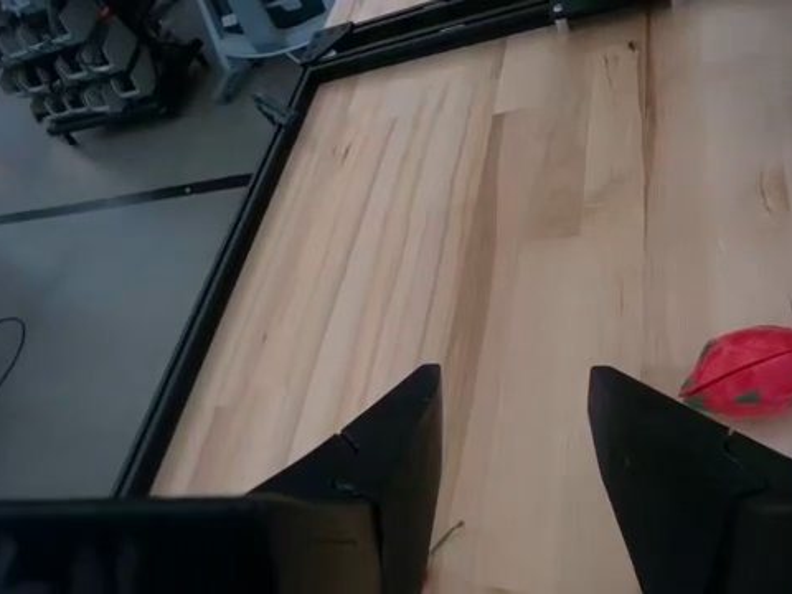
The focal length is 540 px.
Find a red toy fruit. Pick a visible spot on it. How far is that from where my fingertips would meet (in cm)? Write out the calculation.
Where the fingertips would meet: pixel (518, 395), depth: about 11.0 cm
Red toy fruit: pixel (764, 363), depth: about 26.8 cm
Forward = object depth - fingertip depth = 26.8 - 11.0 = 15.8 cm
Right of the fingertips: about 13.9 cm
Down from the fingertips: about 1.2 cm
Total distance = sqrt(forward^2 + right^2 + down^2) = sqrt(15.8^2 + 13.9^2 + 1.2^2) = 21.1 cm
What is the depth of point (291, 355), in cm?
45.5
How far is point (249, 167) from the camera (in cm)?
224.6
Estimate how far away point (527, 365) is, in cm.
36.8
